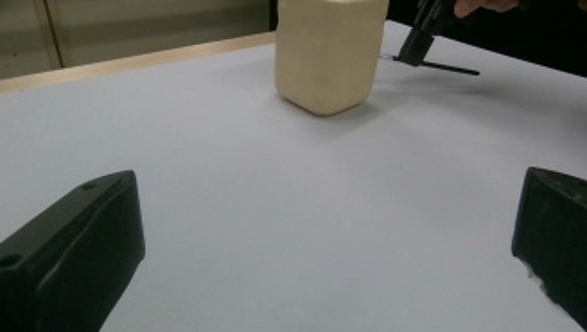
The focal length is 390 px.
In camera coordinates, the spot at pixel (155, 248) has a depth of 22.5cm.
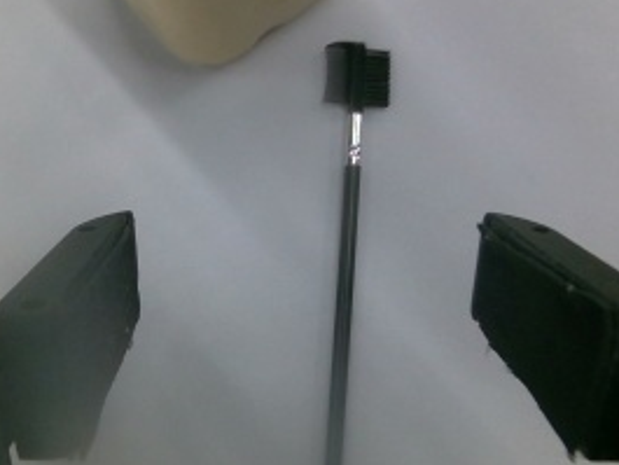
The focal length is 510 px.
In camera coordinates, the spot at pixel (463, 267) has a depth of 19.5cm.
